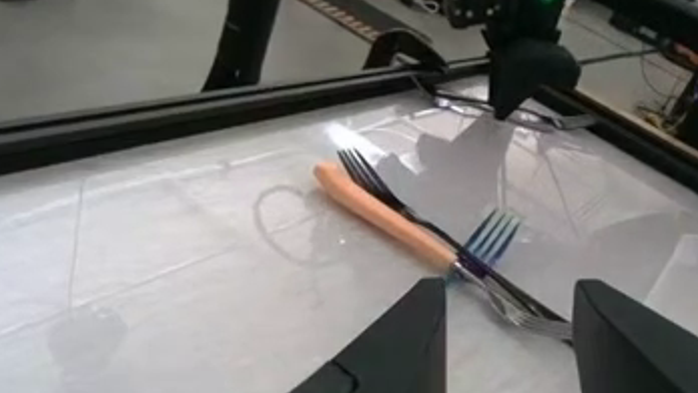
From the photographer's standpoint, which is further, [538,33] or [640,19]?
[640,19]

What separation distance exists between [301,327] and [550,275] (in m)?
0.190

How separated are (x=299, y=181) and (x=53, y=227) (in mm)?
151

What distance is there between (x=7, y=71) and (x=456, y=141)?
2096mm

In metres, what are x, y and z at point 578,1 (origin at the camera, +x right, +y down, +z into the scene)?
(0.421, -0.360, 1.139)

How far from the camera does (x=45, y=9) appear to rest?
2768mm

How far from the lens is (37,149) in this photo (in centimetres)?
37.3

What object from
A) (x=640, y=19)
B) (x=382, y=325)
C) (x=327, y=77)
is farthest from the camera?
(x=640, y=19)

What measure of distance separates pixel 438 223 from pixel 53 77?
2201mm

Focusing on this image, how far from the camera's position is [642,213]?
0.573 m

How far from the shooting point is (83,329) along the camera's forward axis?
0.291 m

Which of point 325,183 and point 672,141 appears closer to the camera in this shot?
point 325,183

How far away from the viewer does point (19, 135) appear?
0.368 meters

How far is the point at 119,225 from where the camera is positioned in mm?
354

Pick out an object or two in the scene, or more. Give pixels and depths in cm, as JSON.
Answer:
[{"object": "iridescent fork", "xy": [492, 239], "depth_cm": 42.5}]

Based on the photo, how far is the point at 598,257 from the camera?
47.2cm

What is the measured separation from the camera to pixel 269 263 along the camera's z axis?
1.178 feet

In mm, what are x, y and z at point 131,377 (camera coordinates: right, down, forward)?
(-85, 73, 276)
